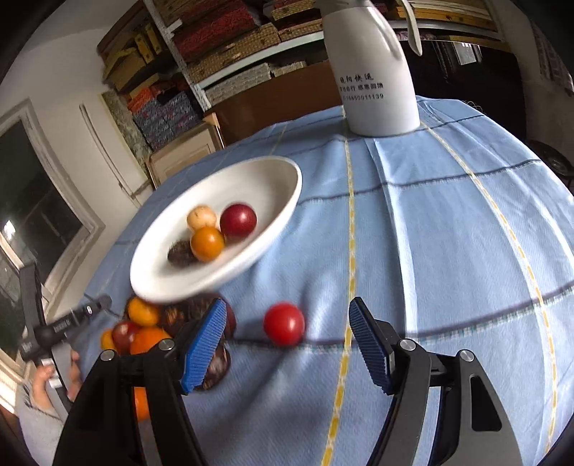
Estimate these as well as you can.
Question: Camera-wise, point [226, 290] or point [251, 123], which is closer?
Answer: Between point [251, 123] and point [226, 290], the nearer to the camera turns out to be point [226, 290].

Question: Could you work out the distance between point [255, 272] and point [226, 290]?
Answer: The vector from point [255, 272] to point [226, 290] has a length of 35mm.

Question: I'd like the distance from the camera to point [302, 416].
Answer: The z-distance from the camera to point [302, 416] is 104mm.

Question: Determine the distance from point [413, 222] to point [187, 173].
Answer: Measured point to point, point [413, 222] and point [187, 173] are 625mm apart.

